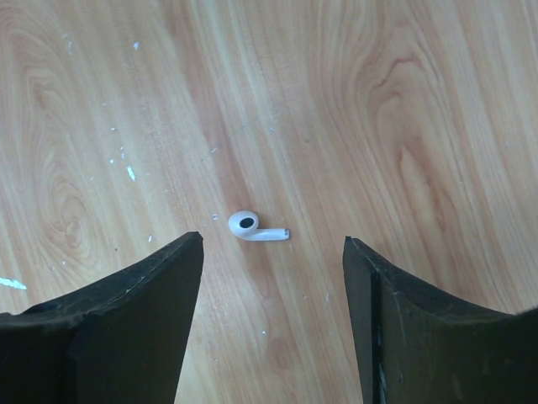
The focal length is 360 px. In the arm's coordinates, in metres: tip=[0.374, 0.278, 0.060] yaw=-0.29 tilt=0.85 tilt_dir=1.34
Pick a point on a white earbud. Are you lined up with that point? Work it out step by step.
White earbud: pixel (243, 222)
Where the gripper would land, going straight down: (281, 231)
Offset right in the picture ≈ -0.018 m
Offset up in the picture ≈ 0.005 m
Picture right, in the arm's axes = (cos(yaw), sin(yaw)) = (cos(-0.29), sin(-0.29)) = (0.958, -0.286)
Picture up, in the arm's axes = (-sin(yaw), cos(yaw)) = (0.286, 0.958)
Move = offset right × picture right + offset up × picture up = -0.018 × (0.958, -0.286) + 0.005 × (0.286, 0.958) = (-0.016, 0.010) m
Target = tip + move = (0.374, 0.278) + (-0.016, 0.010) = (0.358, 0.288) m
Distance to move = √((-0.016)² + 0.010²) = 0.019 m
Lined up (within 0.02 m)? 0.019 < 0.02, so yes
